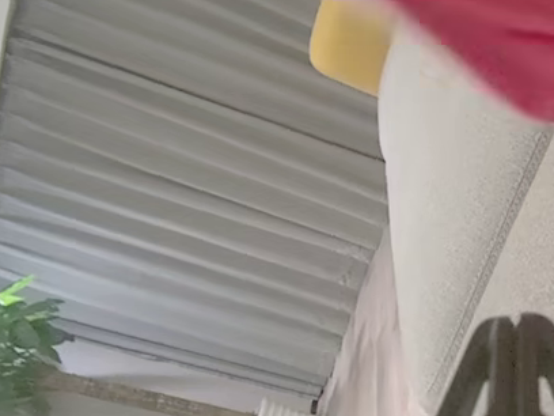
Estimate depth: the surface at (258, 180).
Around 3.98 m.
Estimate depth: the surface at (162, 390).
Around 3.91 m.
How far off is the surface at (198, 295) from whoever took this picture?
Around 4.20 m.
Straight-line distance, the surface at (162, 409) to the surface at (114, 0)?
Around 2.06 m.
